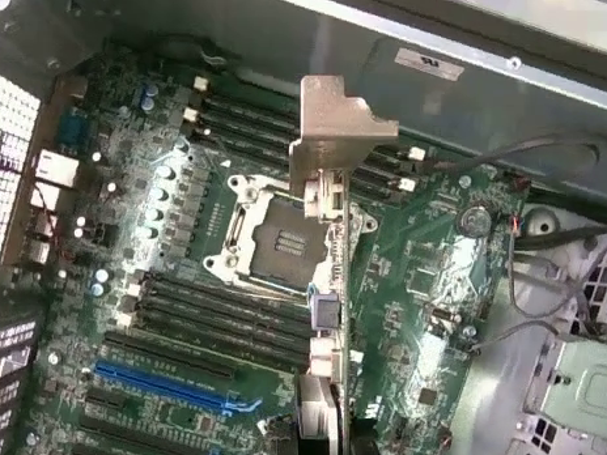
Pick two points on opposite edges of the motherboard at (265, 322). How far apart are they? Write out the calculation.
Actual span ≈ 30.1 cm
Edges: (24, 266), (467, 370)
Span in the image = √((467 - 24)² + (370 - 266)²) = 455 px
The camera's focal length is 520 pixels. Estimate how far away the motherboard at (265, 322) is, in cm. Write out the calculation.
Depth = focal length × actual span / span in the image = 520 × 30.1 / 455 = 34.4 cm
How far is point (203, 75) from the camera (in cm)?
33.0
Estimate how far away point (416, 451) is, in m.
0.35
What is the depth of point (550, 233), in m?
0.36
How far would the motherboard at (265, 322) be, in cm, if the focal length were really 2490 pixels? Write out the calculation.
Depth = focal length × actual span / span in the image = 2490 × 30.1 / 455 = 164.7 cm
